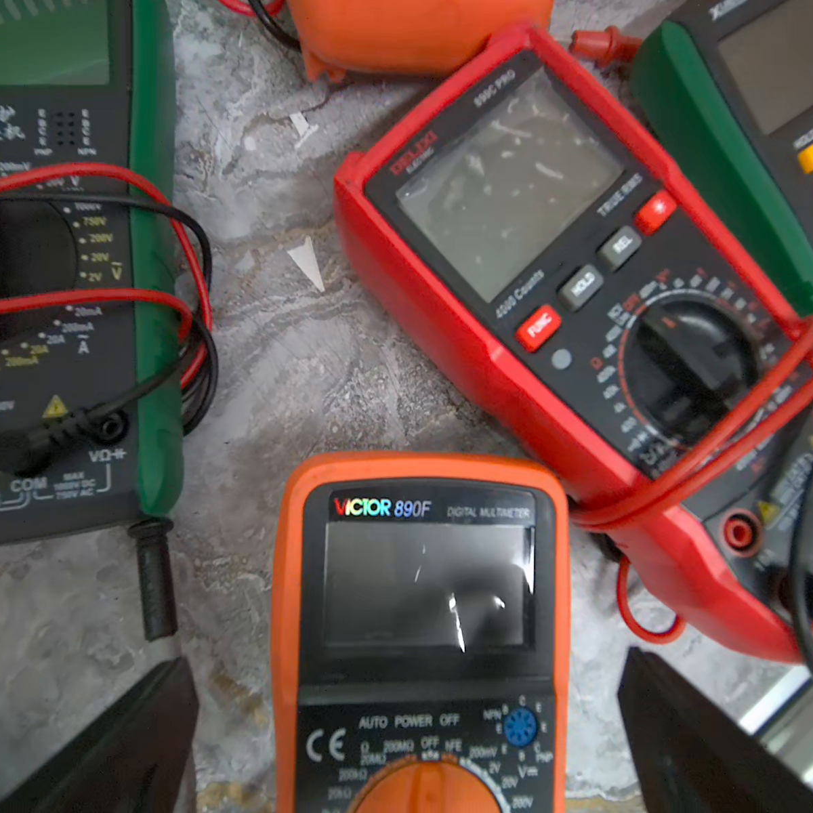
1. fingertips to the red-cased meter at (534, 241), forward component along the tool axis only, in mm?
63 mm.
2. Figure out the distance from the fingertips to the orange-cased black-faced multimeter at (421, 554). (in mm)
It measures 23 mm.
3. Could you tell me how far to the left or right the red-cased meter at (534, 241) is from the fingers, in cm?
About 3.3 cm to the right.
